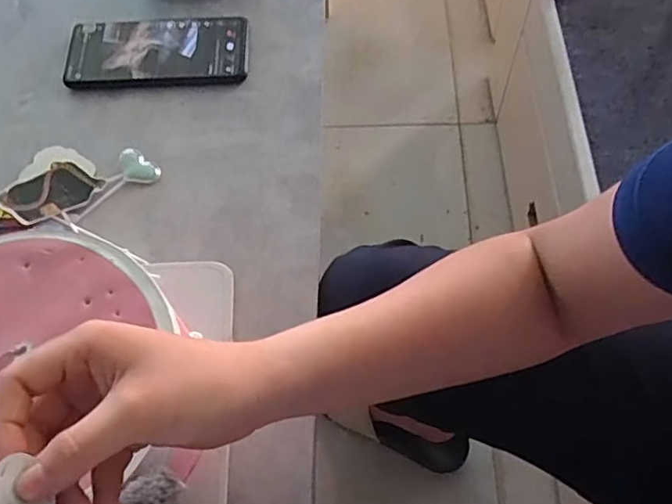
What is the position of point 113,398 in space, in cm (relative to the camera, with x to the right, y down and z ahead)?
(-8.6, 5.7, 22.4)

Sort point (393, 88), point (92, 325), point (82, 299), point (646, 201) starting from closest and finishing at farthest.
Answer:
point (92, 325) < point (646, 201) < point (82, 299) < point (393, 88)

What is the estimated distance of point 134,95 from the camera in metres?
0.518

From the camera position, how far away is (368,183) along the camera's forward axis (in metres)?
1.061

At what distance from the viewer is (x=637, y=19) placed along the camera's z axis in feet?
2.789

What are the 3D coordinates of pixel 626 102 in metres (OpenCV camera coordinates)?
(0.361, -0.183, 0.780)

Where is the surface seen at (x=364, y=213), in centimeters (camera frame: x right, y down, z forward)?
(4.9, -6.2, 102.9)

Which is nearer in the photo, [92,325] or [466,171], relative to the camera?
[92,325]

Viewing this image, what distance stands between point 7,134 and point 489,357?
0.425 metres

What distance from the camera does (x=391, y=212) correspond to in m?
1.037

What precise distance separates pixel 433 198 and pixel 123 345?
870mm

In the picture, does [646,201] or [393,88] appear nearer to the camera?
[646,201]

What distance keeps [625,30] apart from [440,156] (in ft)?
1.178

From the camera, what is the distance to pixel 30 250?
0.348 m

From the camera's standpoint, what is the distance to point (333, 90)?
44.62 inches

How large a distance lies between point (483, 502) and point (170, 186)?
1.965 ft

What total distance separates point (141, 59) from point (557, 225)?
14.76 inches

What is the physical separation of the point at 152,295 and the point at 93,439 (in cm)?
12.8

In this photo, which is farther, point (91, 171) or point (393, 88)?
point (393, 88)

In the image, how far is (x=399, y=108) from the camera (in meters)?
1.158

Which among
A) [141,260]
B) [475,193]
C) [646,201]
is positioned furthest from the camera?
[475,193]

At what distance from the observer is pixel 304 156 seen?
0.488 metres

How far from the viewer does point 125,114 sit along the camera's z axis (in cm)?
50.7
